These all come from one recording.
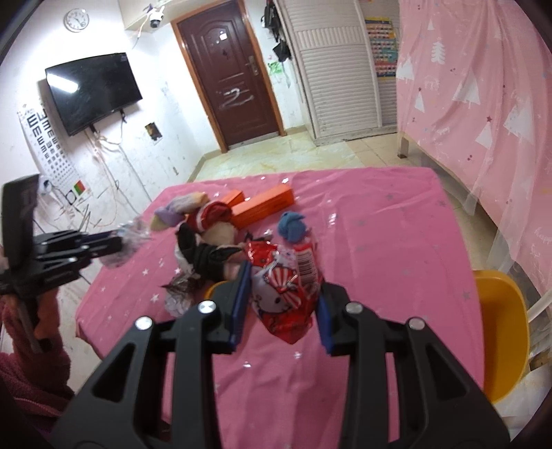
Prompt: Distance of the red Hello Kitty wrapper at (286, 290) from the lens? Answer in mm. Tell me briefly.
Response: Maybe 104 mm.

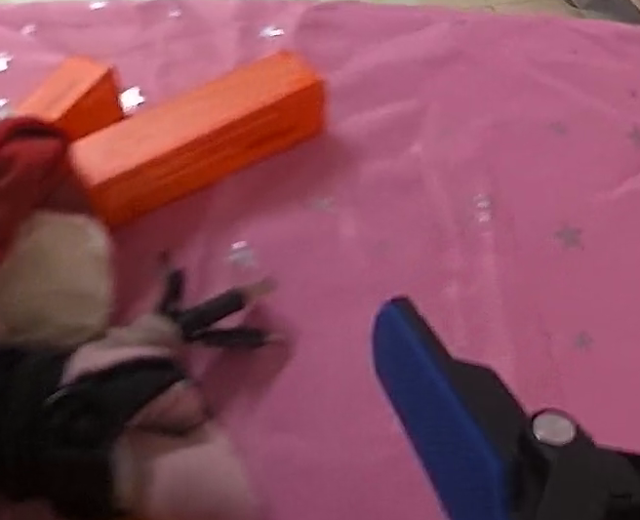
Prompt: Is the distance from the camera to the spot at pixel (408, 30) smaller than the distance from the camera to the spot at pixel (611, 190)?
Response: No

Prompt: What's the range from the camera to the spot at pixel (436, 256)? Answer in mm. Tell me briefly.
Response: Close to 195 mm.

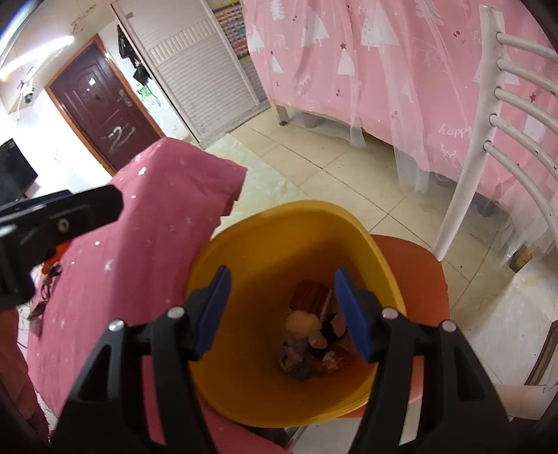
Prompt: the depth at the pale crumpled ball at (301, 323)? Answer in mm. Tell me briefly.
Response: The depth is 328 mm.

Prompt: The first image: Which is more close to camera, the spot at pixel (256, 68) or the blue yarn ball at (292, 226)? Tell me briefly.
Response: The blue yarn ball at (292, 226) is closer.

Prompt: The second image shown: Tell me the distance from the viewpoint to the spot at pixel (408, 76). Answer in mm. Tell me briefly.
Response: Looks like 240 mm.

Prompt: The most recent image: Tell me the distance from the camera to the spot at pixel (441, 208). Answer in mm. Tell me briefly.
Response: 811 mm, roughly.

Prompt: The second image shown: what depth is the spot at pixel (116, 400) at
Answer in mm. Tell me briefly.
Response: Its depth is about 122 mm.

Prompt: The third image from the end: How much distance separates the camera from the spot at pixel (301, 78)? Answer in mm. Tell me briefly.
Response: 1692 mm.

